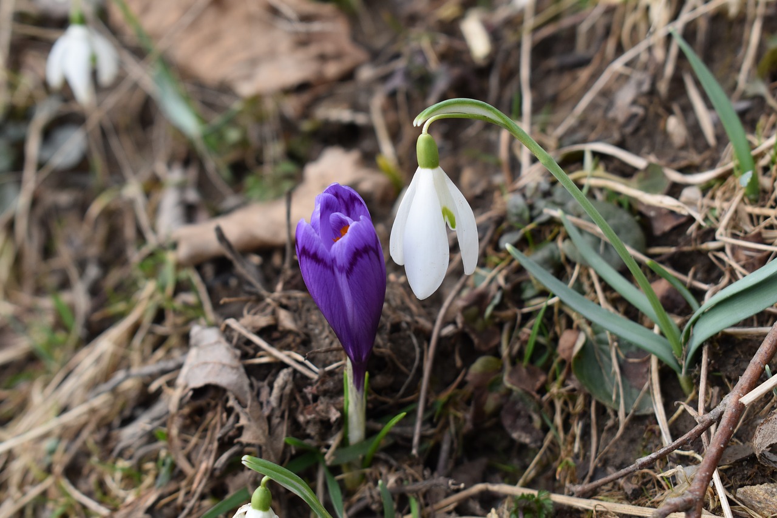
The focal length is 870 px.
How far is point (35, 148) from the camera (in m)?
0.381
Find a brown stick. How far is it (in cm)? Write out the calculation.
Location: (658, 453)
Opposite edges: (576, 495), (725, 408)
Span in pixels = √((725 − 576)² + (495 − 408)²) = 173 px
True span ≈ 3.5 cm
Distance from the camera = focal length × true span ÷ span in pixels = 870 × 3.5 ÷ 173 = 17.6 cm
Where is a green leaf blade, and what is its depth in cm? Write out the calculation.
Location: (600, 313)
Opposite edges: (507, 247), (679, 365)
Span in pixels = √((679 − 507)² + (365 − 247)²) = 209 px
True span ≈ 4.8 cm
Distance from the camera = focal length × true span ÷ span in pixels = 870 × 4.8 ÷ 209 = 20.0 cm
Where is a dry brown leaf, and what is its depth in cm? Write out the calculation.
Location: (274, 211)
Opposite edges: (177, 254), (371, 169)
Span in pixels = √((371 − 177)² + (254 − 169)²) = 212 px
True span ≈ 7.1 cm
Distance from the camera = focal length × true span ÷ span in pixels = 870 × 7.1 ÷ 212 = 29.1 cm
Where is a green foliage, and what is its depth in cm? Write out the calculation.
Location: (726, 119)
Opposite edges: (673, 30), (757, 198)
Span in pixels = √((757 − 673)² + (198 − 30)²) = 188 px
True span ≈ 4.7 cm
Distance from the camera = focal length × true span ÷ span in pixels = 870 × 4.7 ÷ 188 = 21.8 cm
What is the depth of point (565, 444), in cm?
21.4
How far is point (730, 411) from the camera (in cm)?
17.1
